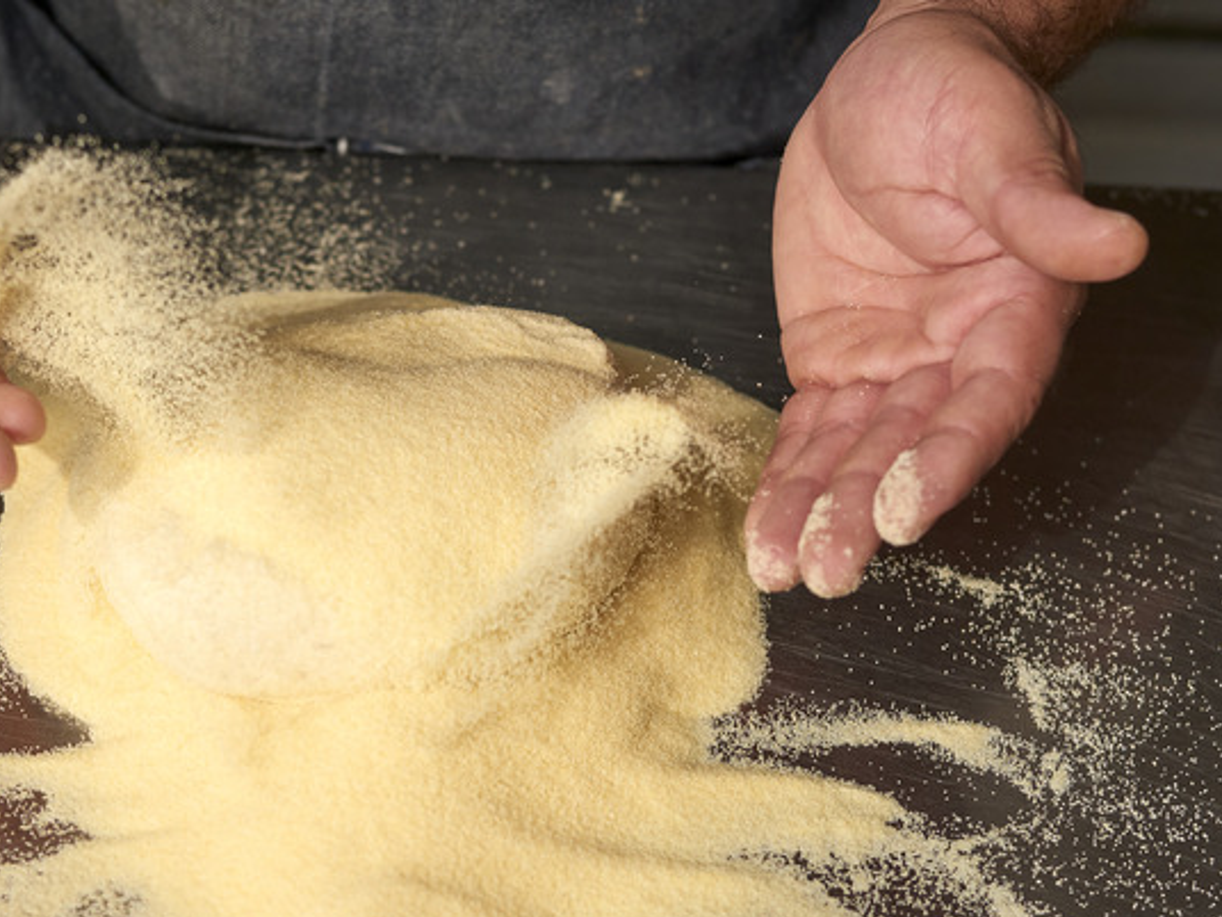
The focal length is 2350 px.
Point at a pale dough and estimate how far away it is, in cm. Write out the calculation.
Position in the image: (368, 498)
Opposite edges: (5, 560), (764, 429)
Apparent size = √((764 − 5)² + (560 − 429)²) = 770 px
Actual size ≈ 26.0 cm
Depth = focal length × actual size / apparent size = 2350 × 26.0 / 770 = 79.4 cm
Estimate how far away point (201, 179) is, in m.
1.102
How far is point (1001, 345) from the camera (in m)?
0.792
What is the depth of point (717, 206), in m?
1.108
